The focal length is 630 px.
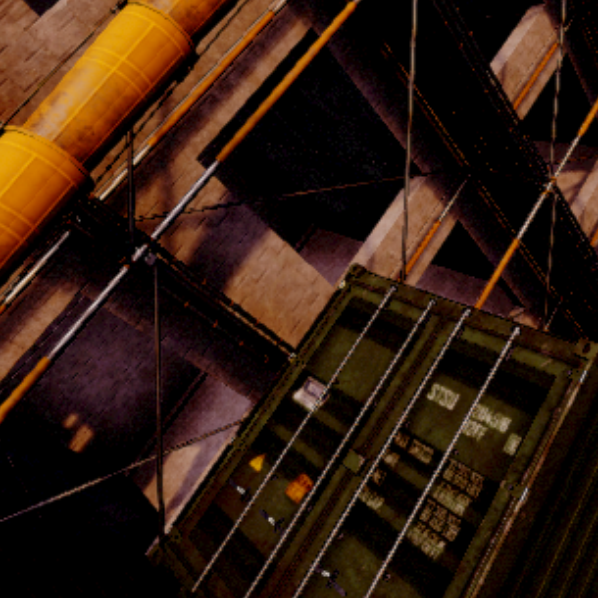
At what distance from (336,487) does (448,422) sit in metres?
0.87

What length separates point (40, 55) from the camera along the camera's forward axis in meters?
6.17

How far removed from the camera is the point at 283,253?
8243 mm

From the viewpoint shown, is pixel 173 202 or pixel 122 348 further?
pixel 122 348

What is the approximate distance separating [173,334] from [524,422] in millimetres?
4910

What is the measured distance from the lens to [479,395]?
392cm

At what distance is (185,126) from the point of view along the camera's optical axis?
708 centimetres

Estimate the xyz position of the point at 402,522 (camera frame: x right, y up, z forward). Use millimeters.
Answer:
(646, -1295, 3902)

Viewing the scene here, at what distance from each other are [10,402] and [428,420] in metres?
3.05

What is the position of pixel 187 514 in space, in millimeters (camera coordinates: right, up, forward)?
(-751, -1541, 5217)

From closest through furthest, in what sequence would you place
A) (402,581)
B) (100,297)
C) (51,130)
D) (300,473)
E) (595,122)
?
(51,130), (402,581), (300,473), (100,297), (595,122)

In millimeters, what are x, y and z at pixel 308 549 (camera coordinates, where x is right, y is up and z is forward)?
(112, -1527, 4269)

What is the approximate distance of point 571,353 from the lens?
3.66 m

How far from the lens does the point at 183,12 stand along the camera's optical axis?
3.72 meters

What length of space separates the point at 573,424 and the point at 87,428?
1448 centimetres

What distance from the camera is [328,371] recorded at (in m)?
5.05

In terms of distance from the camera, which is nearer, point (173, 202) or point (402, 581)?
point (402, 581)

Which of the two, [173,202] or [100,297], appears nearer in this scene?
[100,297]

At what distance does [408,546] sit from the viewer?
3.82m

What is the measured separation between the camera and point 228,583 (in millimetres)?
4595

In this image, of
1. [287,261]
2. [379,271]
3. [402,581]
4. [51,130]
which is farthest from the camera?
[379,271]

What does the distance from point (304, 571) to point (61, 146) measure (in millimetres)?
2841

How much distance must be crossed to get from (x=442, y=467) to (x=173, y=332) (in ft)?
14.9
